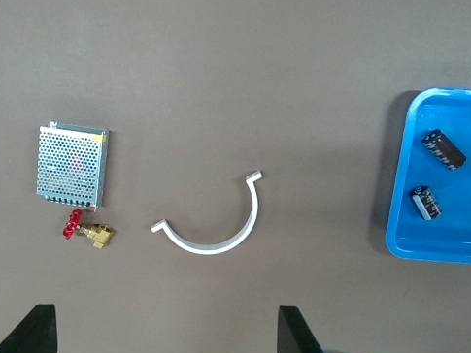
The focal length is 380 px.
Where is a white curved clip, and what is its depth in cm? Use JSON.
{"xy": [214, 248], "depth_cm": 62.2}
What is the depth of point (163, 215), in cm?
63.4
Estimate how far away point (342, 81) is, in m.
0.573
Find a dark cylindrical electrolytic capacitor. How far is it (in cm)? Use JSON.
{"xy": [436, 142], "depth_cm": 55.4}
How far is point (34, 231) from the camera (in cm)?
65.3
